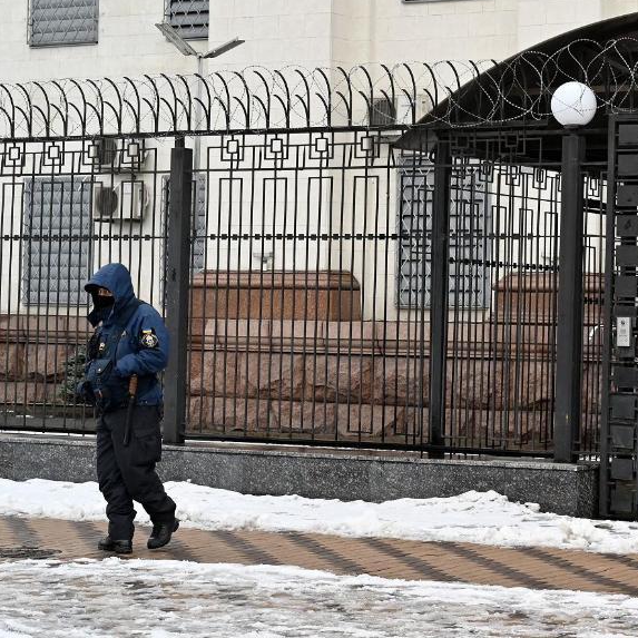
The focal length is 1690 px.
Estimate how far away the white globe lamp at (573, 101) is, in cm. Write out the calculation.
Opposite edges: (573, 80), (573, 128)
True span ≈ 30.3 cm
Apparent span = 128 - 80 = 48 px
Distance = focal length × true span / apparent span = 1690 × 30.3 / 48 = 1066.8 cm
